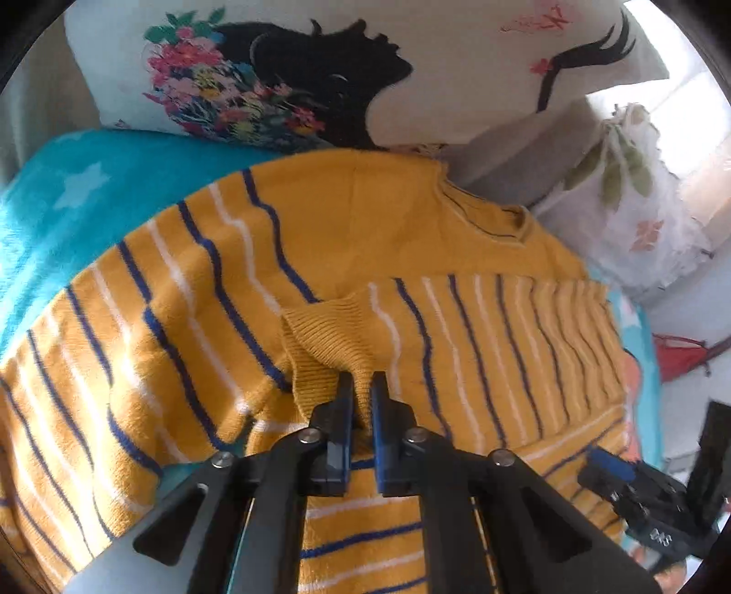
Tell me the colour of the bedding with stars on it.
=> The bedding with stars is teal.
How far off is the surface at (x=425, y=385) from whoever took this picture (mm)?
=> 147 mm.
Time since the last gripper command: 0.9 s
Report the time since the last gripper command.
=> The time since the last gripper command is 0.9 s.
What's the distance to the surface at (x=390, y=73) from the camera position (mm)?
=> 108 mm.
Can you tell how far the surface at (x=573, y=222) is from the camera (mm)?
=> 265 mm.
I'd like the distance from the camera to the white pillow at pixel (x=410, y=69). Use mm.
=> 105 mm.
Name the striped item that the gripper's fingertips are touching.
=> It is a striped long-sleeved shirt.
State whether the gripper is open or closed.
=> The gripper is nearly closed, with its fingertips pinching some fabric.
